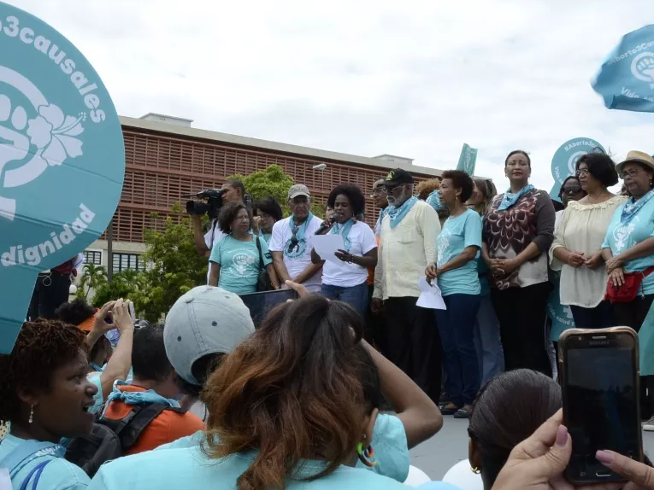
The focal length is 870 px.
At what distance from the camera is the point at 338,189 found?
324 inches

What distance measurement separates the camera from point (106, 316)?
4312mm

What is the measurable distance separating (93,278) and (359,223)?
23787mm

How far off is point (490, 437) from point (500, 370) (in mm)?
5250

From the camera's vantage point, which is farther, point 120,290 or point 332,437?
point 120,290

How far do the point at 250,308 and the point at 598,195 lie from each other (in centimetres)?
358

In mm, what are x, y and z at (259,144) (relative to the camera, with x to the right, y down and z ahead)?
(-5376, -7997, 69146)

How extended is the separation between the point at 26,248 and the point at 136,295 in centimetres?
3000

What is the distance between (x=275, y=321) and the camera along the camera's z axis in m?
1.74

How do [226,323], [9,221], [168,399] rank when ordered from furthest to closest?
[168,399] → [226,323] → [9,221]

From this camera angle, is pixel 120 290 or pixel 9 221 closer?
pixel 9 221

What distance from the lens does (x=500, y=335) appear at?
768 centimetres

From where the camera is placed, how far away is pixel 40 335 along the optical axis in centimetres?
314

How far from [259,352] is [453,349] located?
575 centimetres

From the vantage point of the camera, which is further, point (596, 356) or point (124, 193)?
point (124, 193)

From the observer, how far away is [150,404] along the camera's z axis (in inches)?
131

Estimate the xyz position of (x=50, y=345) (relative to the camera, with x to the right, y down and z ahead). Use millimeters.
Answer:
(-984, 358, 3117)

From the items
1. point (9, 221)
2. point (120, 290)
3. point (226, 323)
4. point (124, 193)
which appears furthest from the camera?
point (124, 193)

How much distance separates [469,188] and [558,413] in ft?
20.3

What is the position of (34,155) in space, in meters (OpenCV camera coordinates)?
(-0.78, -0.24, 2.33)

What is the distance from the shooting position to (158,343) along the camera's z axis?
4008 millimetres

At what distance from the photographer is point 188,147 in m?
66.3

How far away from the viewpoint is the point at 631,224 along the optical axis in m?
6.29
